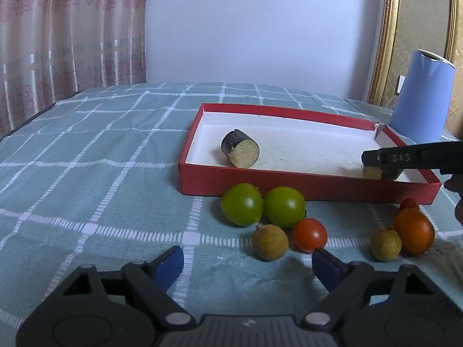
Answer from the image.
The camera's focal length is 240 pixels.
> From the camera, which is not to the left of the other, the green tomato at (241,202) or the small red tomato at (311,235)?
The small red tomato
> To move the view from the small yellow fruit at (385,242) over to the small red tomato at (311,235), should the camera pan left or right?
Left
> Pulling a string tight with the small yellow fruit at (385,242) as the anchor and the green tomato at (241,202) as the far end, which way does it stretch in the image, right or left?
Left
